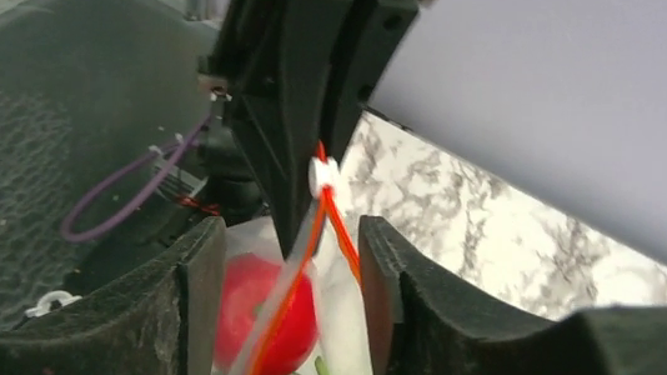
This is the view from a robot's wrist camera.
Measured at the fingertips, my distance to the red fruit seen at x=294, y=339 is 17.6 cm.
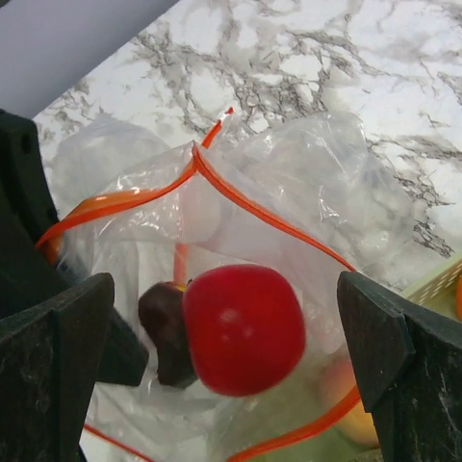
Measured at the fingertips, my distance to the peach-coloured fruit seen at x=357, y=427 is 17.6 cm.
